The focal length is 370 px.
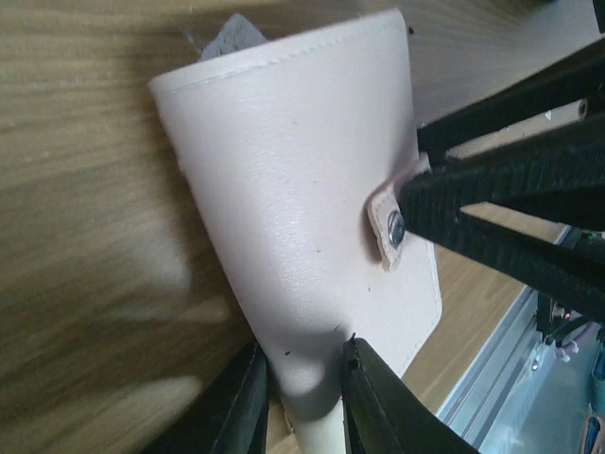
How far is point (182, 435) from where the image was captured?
5.4 centimetres

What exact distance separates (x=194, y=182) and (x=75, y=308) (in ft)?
0.103

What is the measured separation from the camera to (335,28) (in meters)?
0.081

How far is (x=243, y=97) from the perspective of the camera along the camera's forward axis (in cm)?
6.7

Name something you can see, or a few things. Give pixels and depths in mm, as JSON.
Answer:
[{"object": "small metal snap stud", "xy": [396, 227], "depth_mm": 103}]

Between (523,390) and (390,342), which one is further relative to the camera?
(523,390)

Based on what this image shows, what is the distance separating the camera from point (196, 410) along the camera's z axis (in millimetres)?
61

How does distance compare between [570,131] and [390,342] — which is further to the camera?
[390,342]

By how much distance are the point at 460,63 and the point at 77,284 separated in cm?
16.5

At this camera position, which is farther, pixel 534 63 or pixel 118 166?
pixel 534 63

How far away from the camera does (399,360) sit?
4.86 inches

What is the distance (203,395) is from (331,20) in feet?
0.322

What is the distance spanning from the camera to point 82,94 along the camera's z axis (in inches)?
2.47

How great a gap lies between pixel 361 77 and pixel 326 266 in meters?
0.047

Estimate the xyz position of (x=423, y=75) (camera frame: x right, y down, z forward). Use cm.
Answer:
(4.6, -5.9, 13.9)

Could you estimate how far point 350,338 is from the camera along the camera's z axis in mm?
100

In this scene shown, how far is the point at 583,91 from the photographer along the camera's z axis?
0.110 m

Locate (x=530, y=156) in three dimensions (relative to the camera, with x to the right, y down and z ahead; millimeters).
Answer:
(52, -17, 83)
